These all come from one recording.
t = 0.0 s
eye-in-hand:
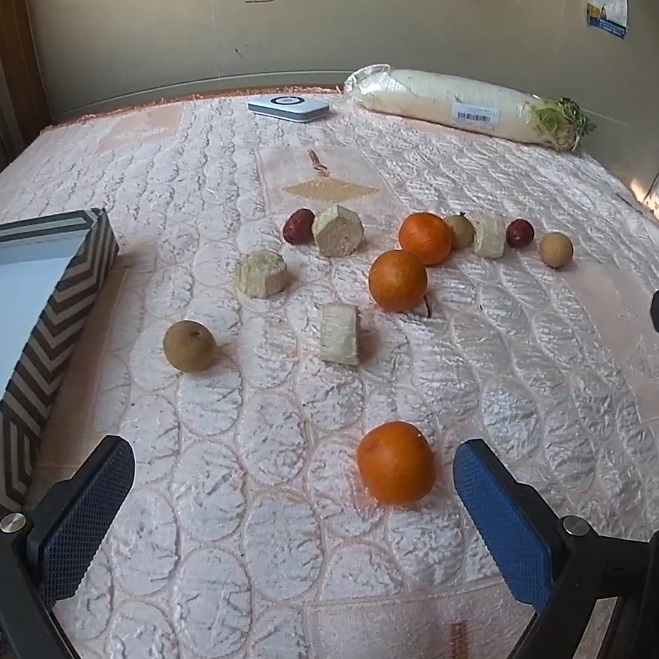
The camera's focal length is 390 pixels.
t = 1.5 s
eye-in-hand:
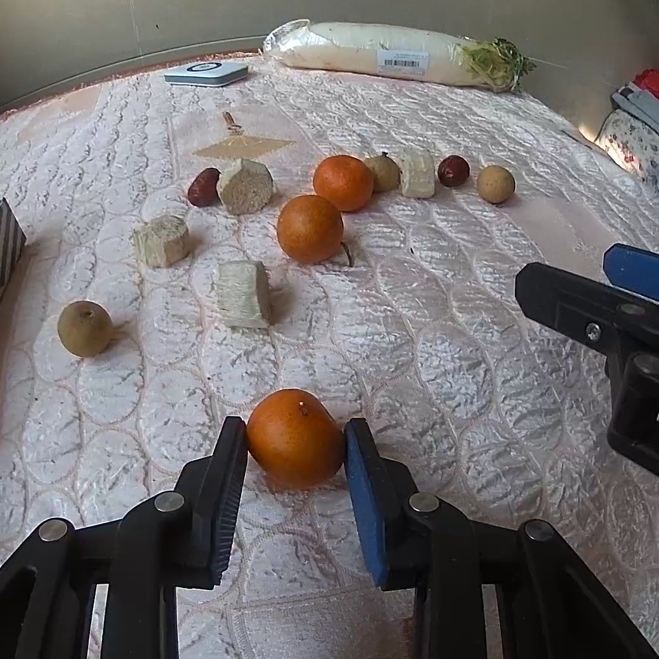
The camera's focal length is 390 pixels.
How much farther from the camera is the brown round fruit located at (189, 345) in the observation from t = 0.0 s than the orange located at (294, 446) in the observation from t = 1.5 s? 66 mm
